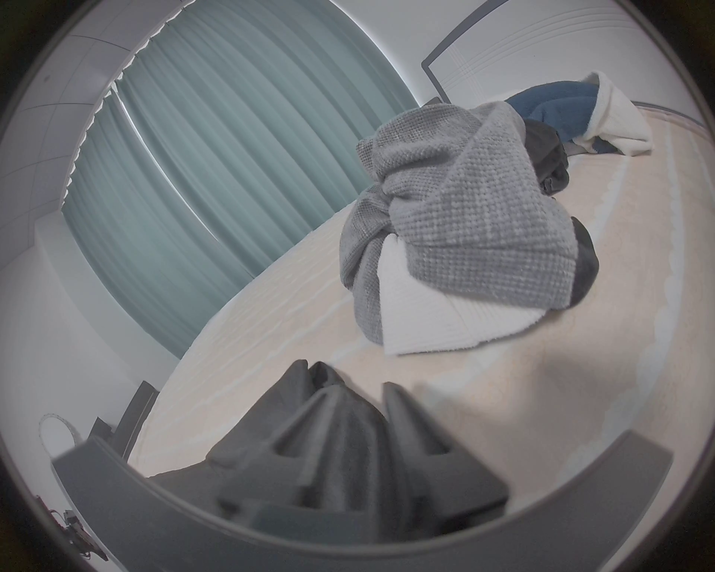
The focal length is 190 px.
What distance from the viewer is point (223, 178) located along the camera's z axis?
1036 millimetres

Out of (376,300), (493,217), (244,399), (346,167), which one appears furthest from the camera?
(346,167)

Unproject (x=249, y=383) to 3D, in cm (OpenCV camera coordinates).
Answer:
(-13.8, 12.5, 21.3)

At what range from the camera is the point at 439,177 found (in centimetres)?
9.7

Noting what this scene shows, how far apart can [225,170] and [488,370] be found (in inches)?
61.39

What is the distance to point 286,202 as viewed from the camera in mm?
1191

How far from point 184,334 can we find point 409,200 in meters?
2.398

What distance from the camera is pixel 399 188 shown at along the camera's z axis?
0.121m

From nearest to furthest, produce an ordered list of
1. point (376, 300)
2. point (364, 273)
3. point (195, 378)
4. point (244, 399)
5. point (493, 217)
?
1. point (493, 217)
2. point (376, 300)
3. point (364, 273)
4. point (244, 399)
5. point (195, 378)

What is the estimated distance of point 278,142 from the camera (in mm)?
997

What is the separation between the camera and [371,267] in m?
0.161

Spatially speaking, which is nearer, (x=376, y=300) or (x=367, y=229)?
(x=376, y=300)

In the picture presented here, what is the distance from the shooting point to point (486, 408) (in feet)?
0.233

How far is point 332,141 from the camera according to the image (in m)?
1.048

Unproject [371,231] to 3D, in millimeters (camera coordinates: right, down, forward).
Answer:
(13, -49, 170)

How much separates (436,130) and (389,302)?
0.134 m

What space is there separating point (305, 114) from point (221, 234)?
100.0cm

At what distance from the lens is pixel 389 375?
0.390ft

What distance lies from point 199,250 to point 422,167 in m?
1.702

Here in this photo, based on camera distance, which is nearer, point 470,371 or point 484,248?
point 484,248

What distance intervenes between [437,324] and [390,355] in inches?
1.89

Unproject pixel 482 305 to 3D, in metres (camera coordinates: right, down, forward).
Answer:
(0.058, 0.009, 0.080)
